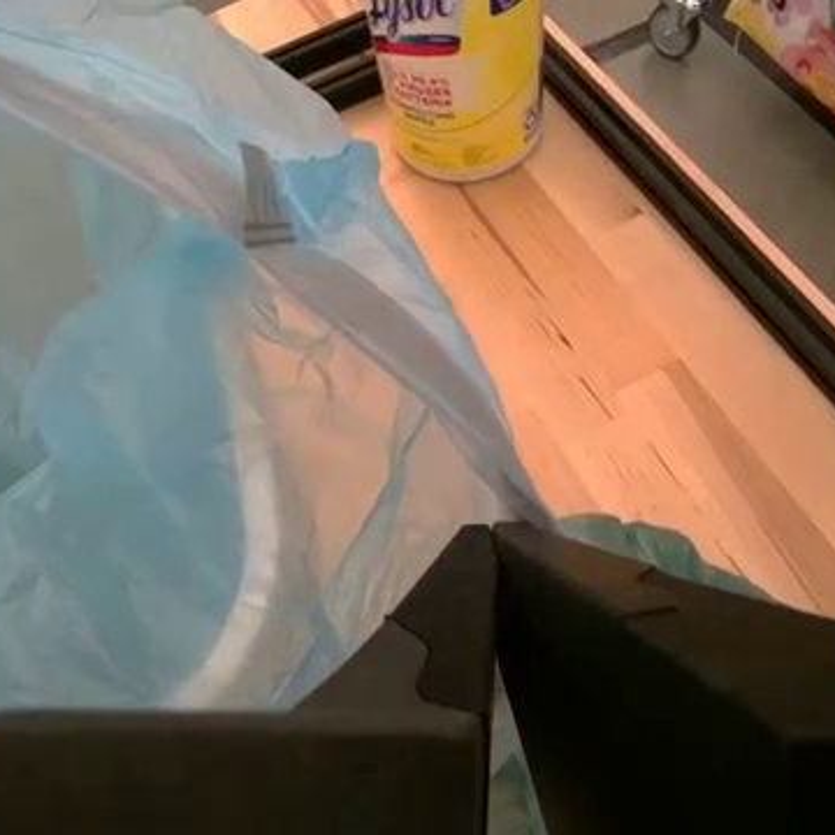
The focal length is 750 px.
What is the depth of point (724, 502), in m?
0.391
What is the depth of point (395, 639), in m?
0.072
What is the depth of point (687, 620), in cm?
6.0
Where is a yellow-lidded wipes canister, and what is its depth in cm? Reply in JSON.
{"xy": [458, 47], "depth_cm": 42.3}
